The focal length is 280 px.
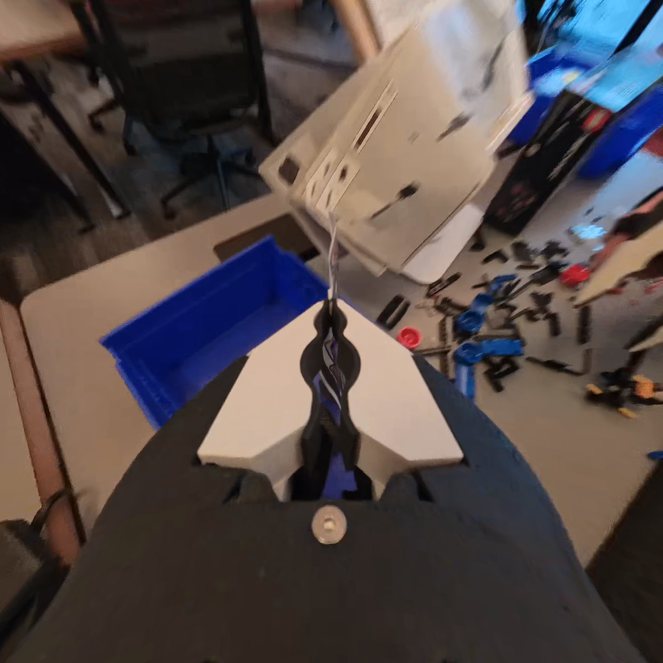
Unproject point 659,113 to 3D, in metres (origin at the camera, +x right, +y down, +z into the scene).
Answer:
(0.698, -0.465, 0.592)

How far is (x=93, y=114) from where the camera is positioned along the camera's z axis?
1754 mm

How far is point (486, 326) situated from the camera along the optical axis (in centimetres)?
41.3

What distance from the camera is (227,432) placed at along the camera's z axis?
0.228ft

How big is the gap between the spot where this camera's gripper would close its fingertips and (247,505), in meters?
0.11

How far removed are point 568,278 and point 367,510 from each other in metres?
0.56

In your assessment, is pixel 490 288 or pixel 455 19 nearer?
pixel 455 19

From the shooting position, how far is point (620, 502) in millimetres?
313

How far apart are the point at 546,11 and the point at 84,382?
437.3 cm

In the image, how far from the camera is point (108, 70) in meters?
0.97

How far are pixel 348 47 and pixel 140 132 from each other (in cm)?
202.2

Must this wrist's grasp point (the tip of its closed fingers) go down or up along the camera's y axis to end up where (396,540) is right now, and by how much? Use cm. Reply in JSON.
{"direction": "down", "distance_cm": 5.1}

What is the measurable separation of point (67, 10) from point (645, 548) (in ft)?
6.51

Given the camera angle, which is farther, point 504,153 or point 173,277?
point 504,153

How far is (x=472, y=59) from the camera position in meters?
0.29

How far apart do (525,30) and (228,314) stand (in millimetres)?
4023

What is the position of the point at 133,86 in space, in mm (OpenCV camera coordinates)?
(-660, -819, 929)

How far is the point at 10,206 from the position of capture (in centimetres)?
141.0

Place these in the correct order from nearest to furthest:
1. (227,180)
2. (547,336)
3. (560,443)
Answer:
(560,443), (547,336), (227,180)

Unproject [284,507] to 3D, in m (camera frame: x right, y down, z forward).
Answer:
(-0.009, 0.033, 0.052)

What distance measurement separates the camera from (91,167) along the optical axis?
1.41 metres

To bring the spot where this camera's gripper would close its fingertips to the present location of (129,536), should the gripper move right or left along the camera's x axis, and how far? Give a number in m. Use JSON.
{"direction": "left", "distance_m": 0.037}

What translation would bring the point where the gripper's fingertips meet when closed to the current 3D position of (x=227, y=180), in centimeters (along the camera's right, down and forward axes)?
(-60.9, -86.7, 147.6)

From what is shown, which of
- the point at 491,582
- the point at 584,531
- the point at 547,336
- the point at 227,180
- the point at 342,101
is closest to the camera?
the point at 491,582

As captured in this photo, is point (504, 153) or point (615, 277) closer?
point (615, 277)

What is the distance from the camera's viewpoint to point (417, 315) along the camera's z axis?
0.42m

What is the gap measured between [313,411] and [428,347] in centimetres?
34.9
